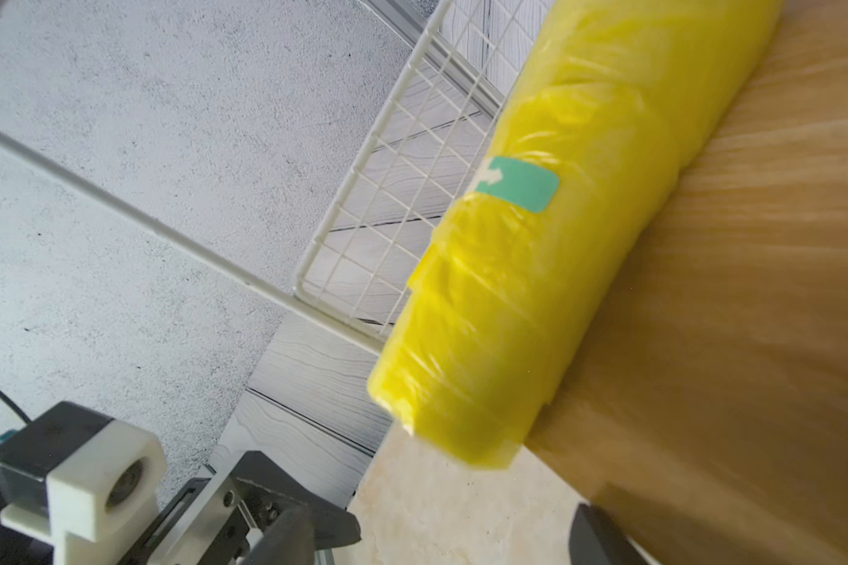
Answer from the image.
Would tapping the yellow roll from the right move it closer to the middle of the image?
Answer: yes
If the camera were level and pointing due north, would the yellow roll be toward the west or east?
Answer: east
